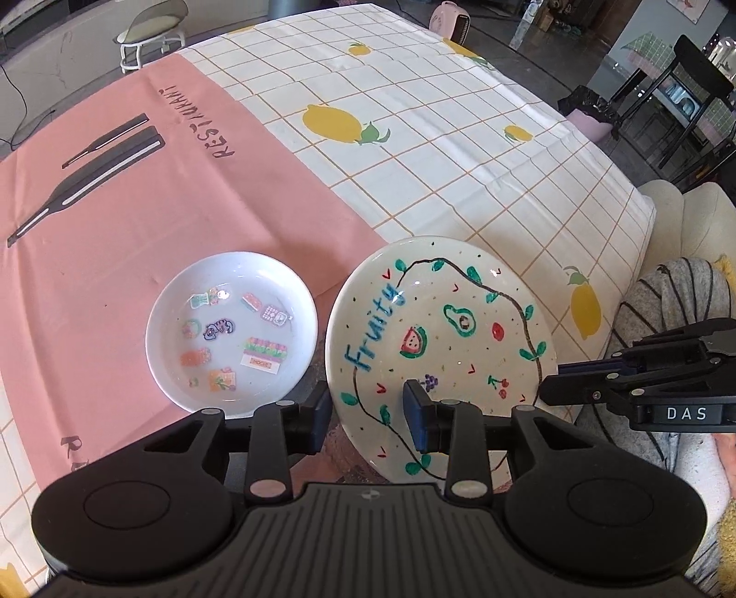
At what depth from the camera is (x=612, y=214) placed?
325 millimetres

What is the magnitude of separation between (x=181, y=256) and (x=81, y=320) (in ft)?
0.278

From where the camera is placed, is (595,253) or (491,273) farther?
(595,253)

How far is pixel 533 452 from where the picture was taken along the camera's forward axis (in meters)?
0.067

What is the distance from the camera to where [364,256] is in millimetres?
226

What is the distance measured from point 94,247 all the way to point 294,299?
0.162 meters

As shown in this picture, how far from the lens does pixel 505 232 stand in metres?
0.265

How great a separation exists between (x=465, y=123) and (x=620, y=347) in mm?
269

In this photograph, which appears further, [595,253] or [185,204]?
[595,253]

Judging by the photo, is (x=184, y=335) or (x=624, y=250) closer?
(x=184, y=335)

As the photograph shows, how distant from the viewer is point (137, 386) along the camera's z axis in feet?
0.533

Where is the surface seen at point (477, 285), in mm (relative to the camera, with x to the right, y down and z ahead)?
(65, -13, 199)

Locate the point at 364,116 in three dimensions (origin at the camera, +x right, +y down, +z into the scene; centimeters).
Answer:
(-0.5, -18.1, 29.2)

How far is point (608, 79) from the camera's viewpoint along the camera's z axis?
2.027 meters

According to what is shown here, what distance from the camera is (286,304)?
19.3 centimetres

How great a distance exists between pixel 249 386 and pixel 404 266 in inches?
4.09

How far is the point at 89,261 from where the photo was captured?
7.23 inches

